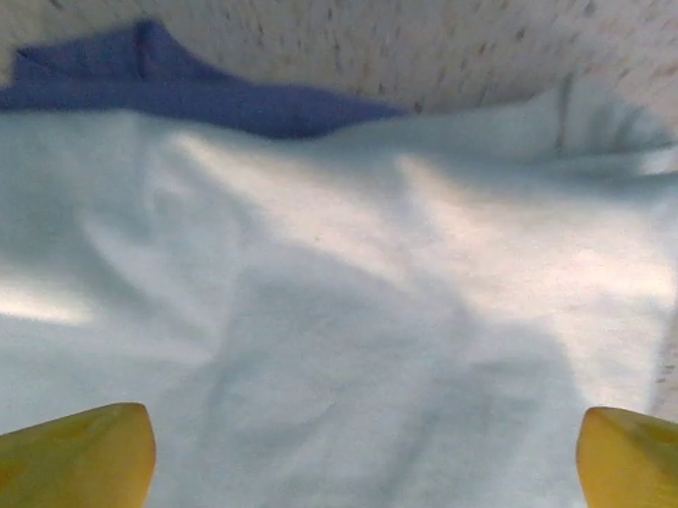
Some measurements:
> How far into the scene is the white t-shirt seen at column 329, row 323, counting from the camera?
146 mm.
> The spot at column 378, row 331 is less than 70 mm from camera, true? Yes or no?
No.
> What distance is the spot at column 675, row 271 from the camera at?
134 mm.
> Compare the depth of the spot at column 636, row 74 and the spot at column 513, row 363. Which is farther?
The spot at column 636, row 74.
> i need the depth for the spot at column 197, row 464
160 mm.
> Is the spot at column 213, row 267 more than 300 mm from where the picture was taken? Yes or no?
No.
